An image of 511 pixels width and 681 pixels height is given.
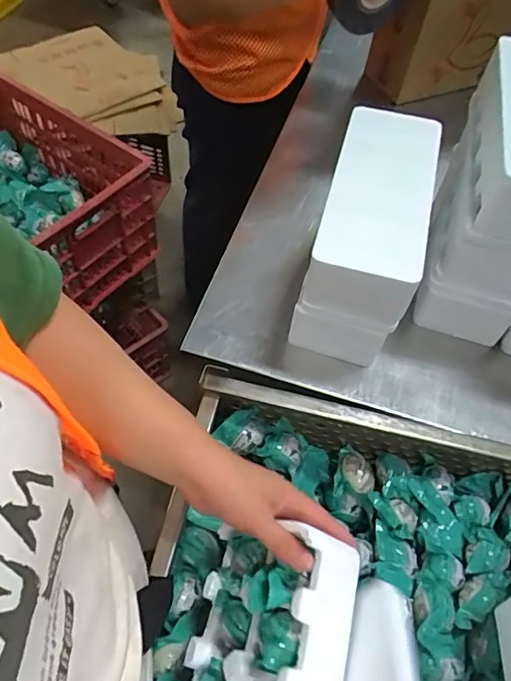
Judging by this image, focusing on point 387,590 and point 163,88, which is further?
point 163,88

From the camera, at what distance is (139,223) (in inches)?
41.22

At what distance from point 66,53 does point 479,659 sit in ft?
5.63

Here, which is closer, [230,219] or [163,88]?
[230,219]

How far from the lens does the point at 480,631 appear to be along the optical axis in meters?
0.54

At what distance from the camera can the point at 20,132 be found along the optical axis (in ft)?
3.78

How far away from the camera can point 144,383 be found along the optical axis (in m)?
0.43

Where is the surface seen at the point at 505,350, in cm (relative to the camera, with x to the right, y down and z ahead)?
(35.5, 1.4, 72.2)

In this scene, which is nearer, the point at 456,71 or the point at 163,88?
the point at 456,71

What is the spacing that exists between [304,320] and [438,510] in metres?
0.28

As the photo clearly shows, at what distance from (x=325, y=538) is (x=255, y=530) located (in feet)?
0.20

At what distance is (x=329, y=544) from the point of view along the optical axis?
446 millimetres

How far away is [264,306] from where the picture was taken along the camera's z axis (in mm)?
739

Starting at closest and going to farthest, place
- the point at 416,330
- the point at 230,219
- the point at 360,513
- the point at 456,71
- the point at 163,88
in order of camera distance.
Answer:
the point at 360,513, the point at 416,330, the point at 456,71, the point at 230,219, the point at 163,88

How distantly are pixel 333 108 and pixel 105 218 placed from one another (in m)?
0.49

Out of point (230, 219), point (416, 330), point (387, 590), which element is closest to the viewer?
point (387, 590)

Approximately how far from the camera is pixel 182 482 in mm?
440

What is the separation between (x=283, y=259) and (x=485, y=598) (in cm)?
51.4

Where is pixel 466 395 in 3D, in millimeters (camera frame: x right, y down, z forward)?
(280, 73, 675)

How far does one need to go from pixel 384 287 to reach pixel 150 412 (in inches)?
11.50

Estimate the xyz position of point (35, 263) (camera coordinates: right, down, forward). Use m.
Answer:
(-0.155, -0.055, 0.359)

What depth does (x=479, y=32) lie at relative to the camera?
101.6 cm

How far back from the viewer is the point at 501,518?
629 millimetres
